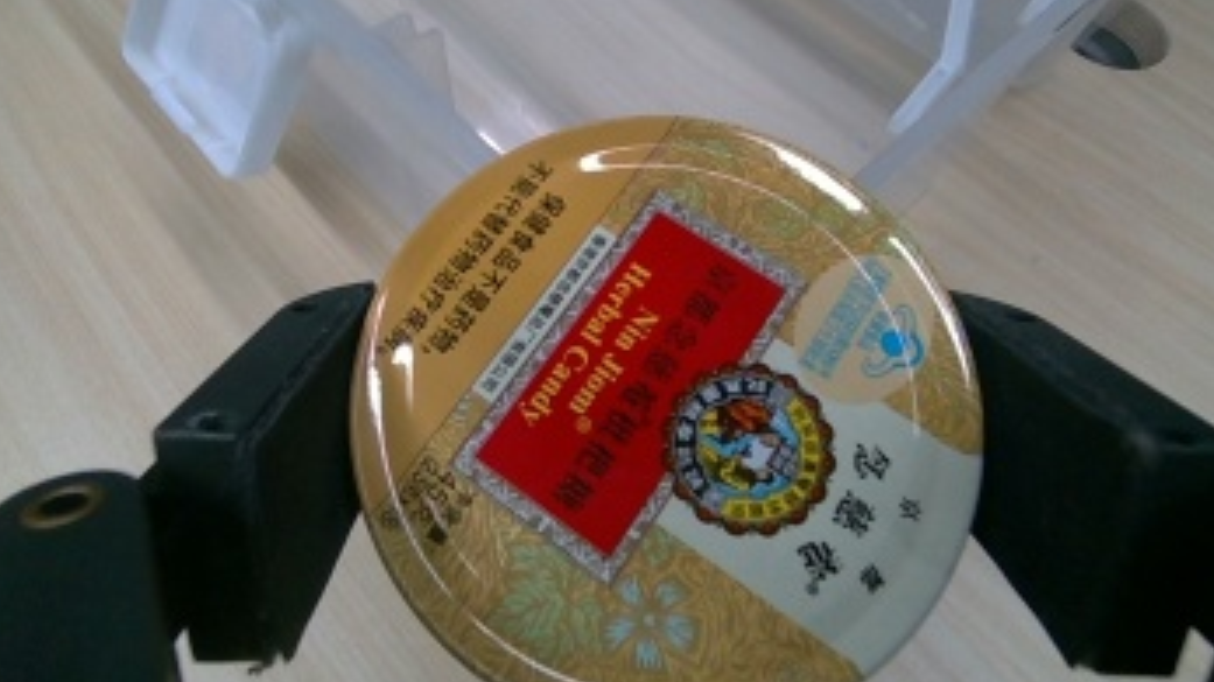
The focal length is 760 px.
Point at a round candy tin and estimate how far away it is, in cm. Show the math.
Location: (669, 410)
Endpoints: (355, 403), (977, 403)
Apparent span = 977 − 355 = 622 px
Actual span ≈ 6.0 cm
Distance = focal length × actual span / apparent span = 760 × 6.0 / 622 = 7.3 cm
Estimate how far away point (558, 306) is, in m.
0.077
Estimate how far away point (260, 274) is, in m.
0.254
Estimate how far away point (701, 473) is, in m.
0.071
